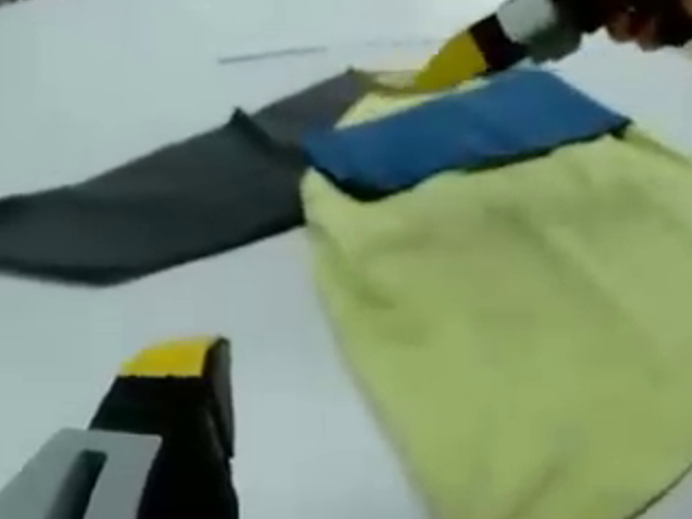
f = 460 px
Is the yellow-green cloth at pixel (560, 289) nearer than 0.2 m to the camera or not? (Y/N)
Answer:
N.
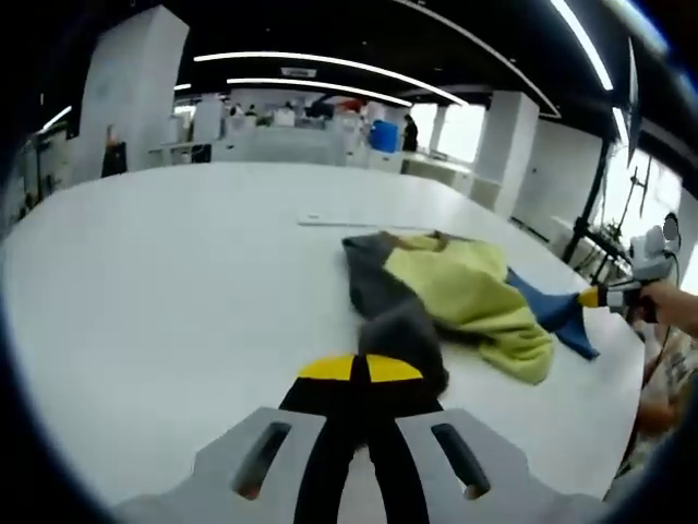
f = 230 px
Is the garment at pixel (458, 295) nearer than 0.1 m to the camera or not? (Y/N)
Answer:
N.
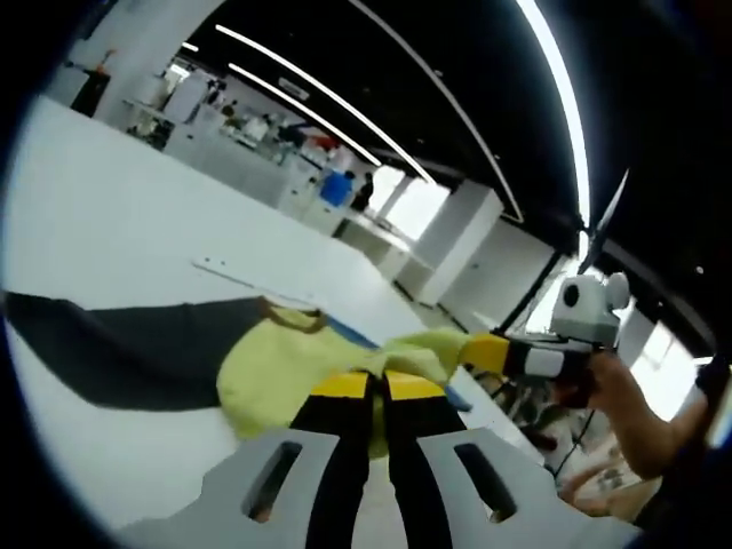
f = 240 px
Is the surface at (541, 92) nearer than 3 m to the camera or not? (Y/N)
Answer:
Y.
